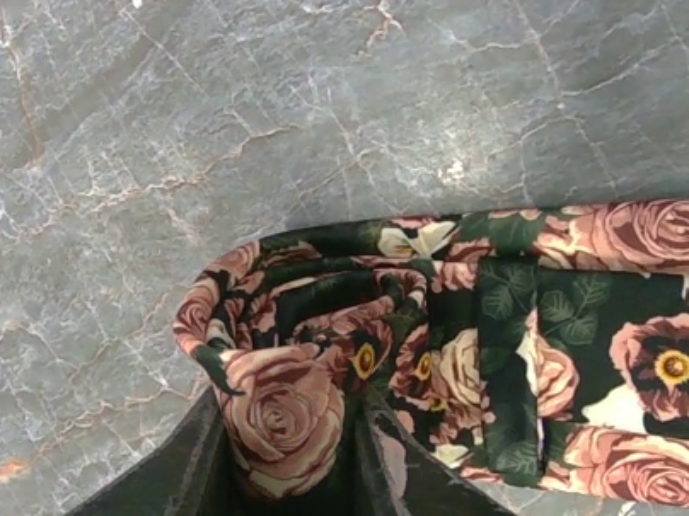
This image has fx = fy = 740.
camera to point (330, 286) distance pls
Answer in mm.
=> 164 millimetres
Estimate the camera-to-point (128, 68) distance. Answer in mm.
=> 190 millimetres
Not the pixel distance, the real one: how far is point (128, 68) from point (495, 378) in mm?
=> 119 millimetres
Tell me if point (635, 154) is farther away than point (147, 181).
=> nope
